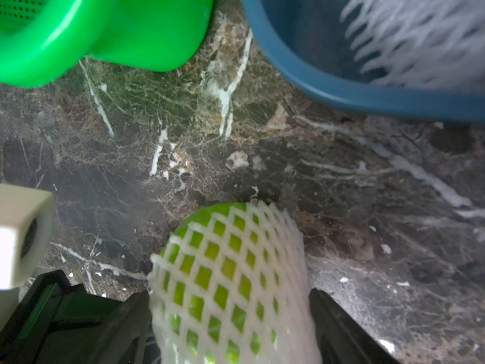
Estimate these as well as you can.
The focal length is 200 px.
Looking through the wrist camera, do I go up or down to face the green basket at column 18, row 41 head-on? Tell me briefly.
It has to go up to point at the green basket at column 18, row 41.
Does the green basket at column 18, row 41 lie on the left-hand or right-hand side of the gripper? Tell me briefly.
I'd say left.
How far forward, along the gripper's axis, is the green basket at column 18, row 41 from the tips of the jaws, in centimetres? Tell me briefly.
About 1.6 cm along the axis.
